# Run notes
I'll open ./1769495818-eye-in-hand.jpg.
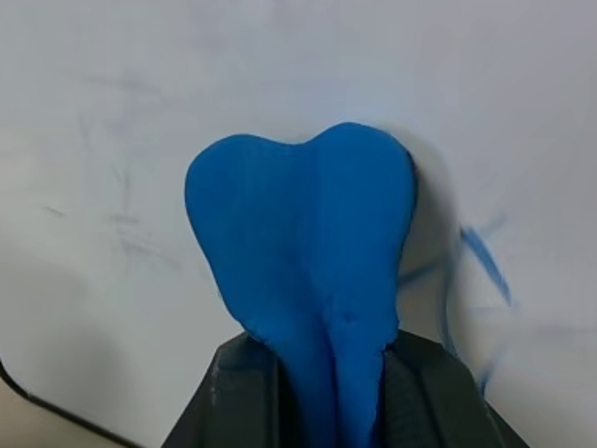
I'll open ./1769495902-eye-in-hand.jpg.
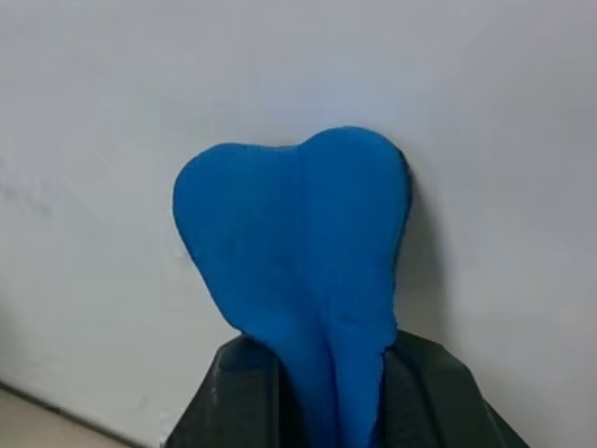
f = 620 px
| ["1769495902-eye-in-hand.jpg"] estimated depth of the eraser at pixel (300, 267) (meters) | 0.09 |
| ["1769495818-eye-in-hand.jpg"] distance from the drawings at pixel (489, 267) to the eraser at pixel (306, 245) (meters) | 0.03 |
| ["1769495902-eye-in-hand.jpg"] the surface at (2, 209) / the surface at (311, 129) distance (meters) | 0.08 |
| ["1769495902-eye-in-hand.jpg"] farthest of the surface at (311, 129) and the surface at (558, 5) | surface at (311, 129) |
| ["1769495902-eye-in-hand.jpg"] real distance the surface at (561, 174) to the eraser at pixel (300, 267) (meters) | 0.04 |
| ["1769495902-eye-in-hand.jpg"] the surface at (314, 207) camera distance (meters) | 0.09 |
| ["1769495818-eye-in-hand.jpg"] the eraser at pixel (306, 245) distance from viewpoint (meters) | 0.09 |
